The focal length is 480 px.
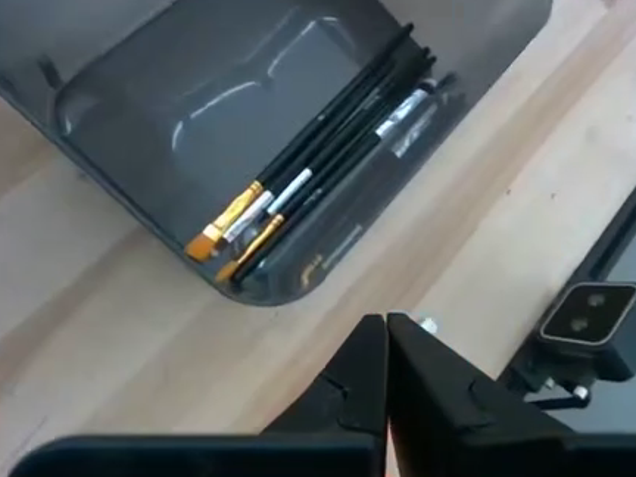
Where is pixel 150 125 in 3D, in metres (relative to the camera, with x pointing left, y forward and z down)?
(0.076, 0.221, -0.051)

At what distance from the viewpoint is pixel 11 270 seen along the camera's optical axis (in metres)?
0.20

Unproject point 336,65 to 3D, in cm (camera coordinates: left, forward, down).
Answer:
(-1.0, 25.3, -9.1)

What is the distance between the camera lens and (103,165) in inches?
8.39

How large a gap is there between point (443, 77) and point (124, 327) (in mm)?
212

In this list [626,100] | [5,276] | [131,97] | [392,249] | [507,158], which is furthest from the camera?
[626,100]

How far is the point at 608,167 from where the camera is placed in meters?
0.30

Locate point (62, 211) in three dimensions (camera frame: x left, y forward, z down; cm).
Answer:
(10.8, 20.6, -1.1)

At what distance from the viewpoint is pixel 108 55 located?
0.721 feet

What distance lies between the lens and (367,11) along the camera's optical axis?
0.26m

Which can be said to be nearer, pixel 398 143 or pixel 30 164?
pixel 30 164

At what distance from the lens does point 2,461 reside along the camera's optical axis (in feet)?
0.62

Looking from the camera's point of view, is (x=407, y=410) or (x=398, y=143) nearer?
(x=407, y=410)

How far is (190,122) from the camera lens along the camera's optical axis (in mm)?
227

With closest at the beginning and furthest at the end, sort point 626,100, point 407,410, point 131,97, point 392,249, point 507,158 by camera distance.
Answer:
point 407,410, point 131,97, point 392,249, point 507,158, point 626,100

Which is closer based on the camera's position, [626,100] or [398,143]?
[398,143]

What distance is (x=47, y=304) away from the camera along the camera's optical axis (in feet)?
0.66

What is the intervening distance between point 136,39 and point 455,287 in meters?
0.20

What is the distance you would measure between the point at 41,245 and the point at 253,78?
12.2 cm

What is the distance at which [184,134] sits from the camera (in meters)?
0.23

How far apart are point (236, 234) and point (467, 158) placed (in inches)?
5.50

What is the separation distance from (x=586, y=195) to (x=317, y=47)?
7.53 inches

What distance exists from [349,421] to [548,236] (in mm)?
262
